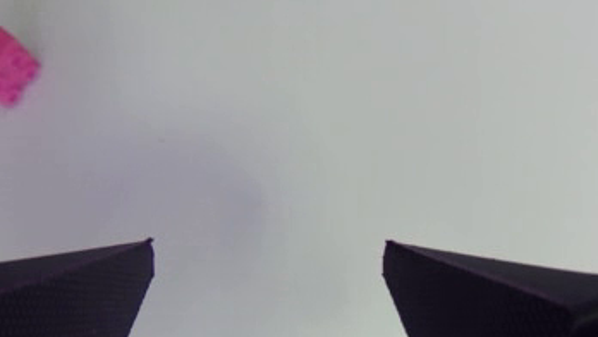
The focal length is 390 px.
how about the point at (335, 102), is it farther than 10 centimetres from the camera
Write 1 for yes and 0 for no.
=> 1
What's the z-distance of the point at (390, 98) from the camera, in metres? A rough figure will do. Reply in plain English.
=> The point at (390, 98) sits 0.20 metres from the camera.
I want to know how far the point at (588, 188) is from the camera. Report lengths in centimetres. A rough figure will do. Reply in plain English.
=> From the viewpoint of this photo, the point at (588, 188) is 20 centimetres away.
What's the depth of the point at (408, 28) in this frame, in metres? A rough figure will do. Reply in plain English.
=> In this image, the depth of the point at (408, 28) is roughly 0.21 metres.
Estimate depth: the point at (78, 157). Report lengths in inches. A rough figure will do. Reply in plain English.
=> From where the picture was taken, the point at (78, 157) is about 7 inches away.
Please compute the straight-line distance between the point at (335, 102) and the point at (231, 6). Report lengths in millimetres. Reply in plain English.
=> distance from the point at (335, 102) to the point at (231, 6) is roughly 77 millimetres
